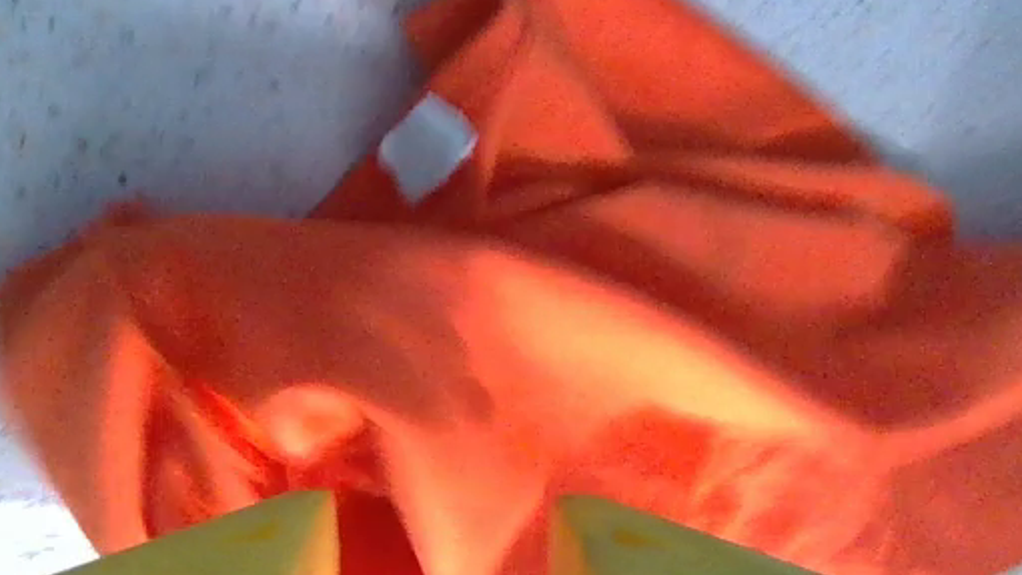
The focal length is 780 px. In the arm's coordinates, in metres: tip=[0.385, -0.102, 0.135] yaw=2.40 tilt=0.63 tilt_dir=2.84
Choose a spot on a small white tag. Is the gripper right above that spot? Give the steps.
Small white tag: pixel (427, 145)
Spot straight below the gripper: (271, 383)
Offset right in the picture ≈ 0.053 m
Offset up in the picture ≈ 0.037 m
Picture right, in the arm's axes = (cos(yaw), sin(yaw)) = (cos(2.40), sin(2.40)) = (-0.737, 0.675)
Picture up, in the arm's axes = (-sin(yaw), cos(yaw)) = (-0.675, -0.737)
Move = offset right × picture right + offset up × picture up = 0.053 × (-0.737, 0.675) + 0.037 × (-0.675, -0.737) = (-0.064, 0.009) m
New position = tip + move = (0.385, -0.102) + (-0.064, 0.009) = (0.321, -0.093) m
Length of the move = √((-0.064)² + 0.009²) = 0.065 m
Lined up (within 0.02 m)? 0.065 ≥ 0.02, so no
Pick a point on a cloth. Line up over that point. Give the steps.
Cloth: pixel (668, 299)
Spot straight below the gripper: (271, 383)
Offset right in the picture ≈ 0.151 m
Offset up in the picture ≈ -0.018 m (as if seen from straight overhead; perspective puts the point's pixel above the landing spot)
Picture right, in the arm's axes = (cos(yaw), sin(yaw)) = (cos(2.40), sin(2.40)) = (-0.737, 0.675)
Picture up, in the arm's axes = (-sin(yaw), cos(yaw)) = (-0.675, -0.737)
Move = offset right × picture right + offset up × picture up = 0.151 × (-0.737, 0.675) + (-0.018) × (-0.675, -0.737) = (-0.099, 0.115) m
New position = tip + move = (0.385, -0.102) + (-0.099, 0.115) = (0.286, 0.013) m
Length of the move = √((-0.099)² + 0.115²) = 0.152 m
Lined up before the move (within 0.02 m)? 0.152 ≥ 0.02, so no
